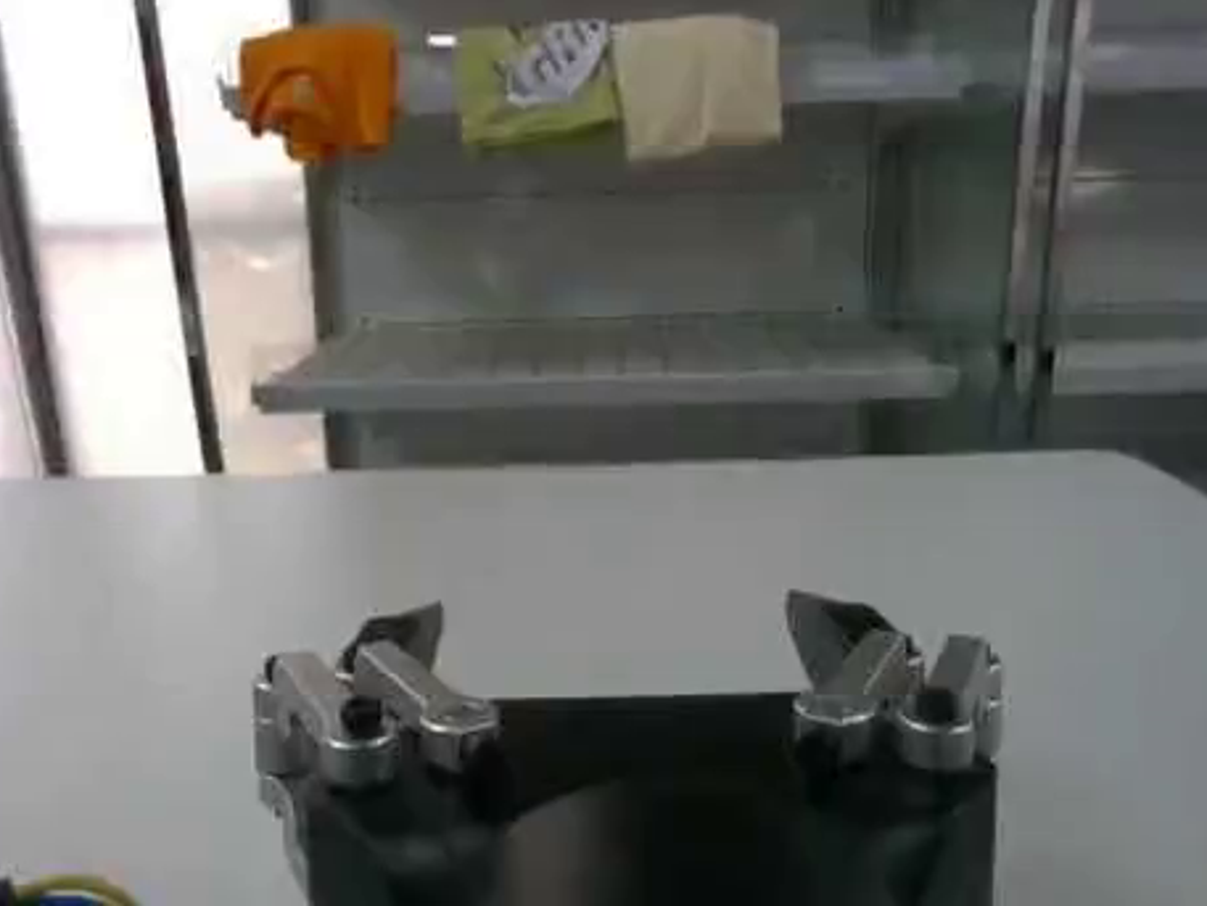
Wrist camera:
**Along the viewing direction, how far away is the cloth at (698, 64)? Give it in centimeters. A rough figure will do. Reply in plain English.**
101 centimeters, roughly.

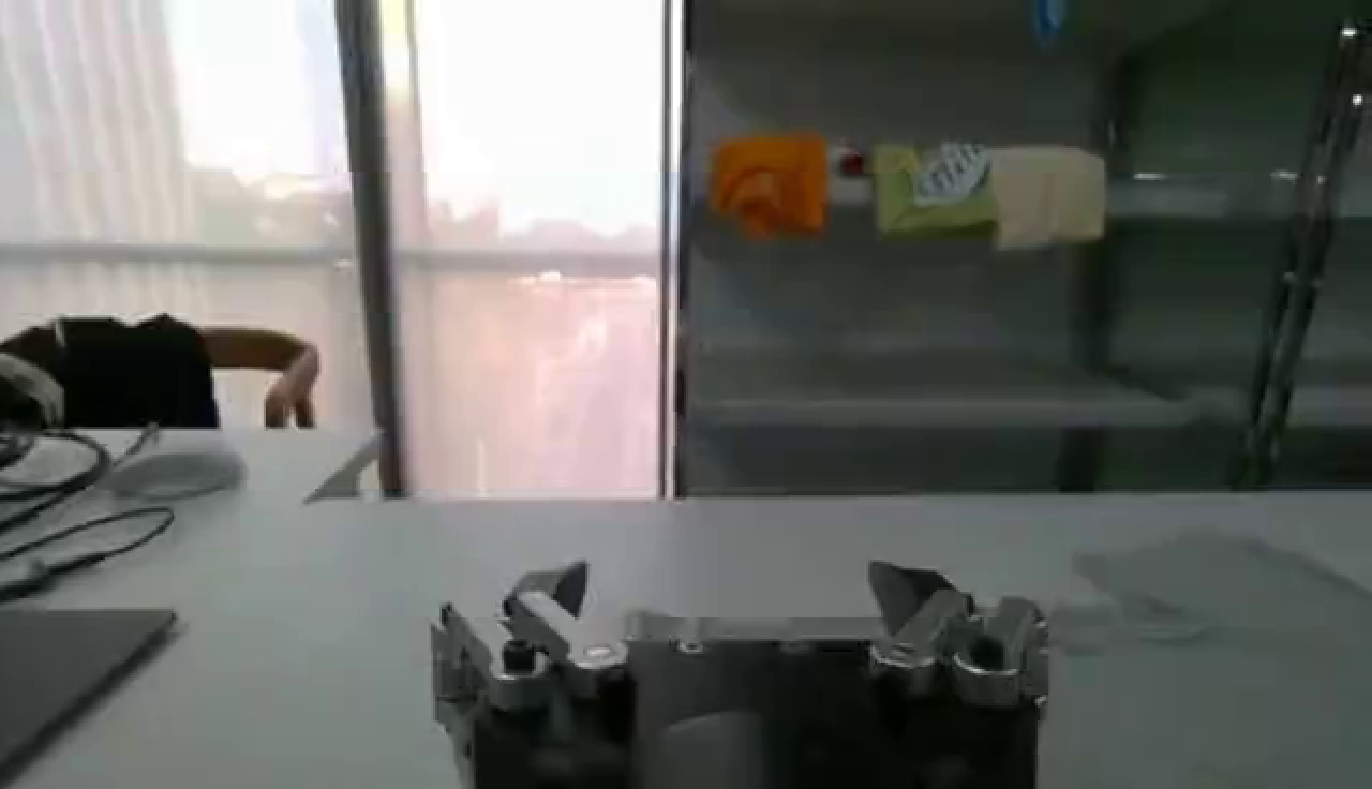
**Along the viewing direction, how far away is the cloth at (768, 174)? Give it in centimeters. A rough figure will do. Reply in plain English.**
107 centimeters, roughly.

